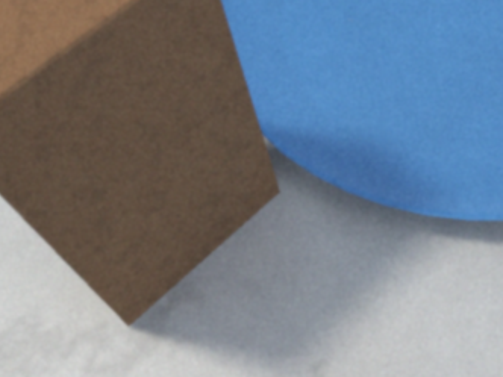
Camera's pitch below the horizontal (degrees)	58
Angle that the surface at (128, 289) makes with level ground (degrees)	90
